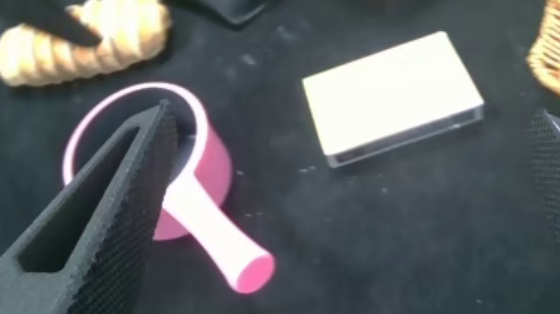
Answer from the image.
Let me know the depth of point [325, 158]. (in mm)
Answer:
It's 304 millimeters away.
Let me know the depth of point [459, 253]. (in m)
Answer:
I'd estimate 0.25 meters.
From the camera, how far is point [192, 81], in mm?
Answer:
Estimated at 370 millimeters.
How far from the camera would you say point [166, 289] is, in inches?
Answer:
About 12 inches from the camera.
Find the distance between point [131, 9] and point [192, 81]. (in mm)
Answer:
I'd say 76 millimeters.
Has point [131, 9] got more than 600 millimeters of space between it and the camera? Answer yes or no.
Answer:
no
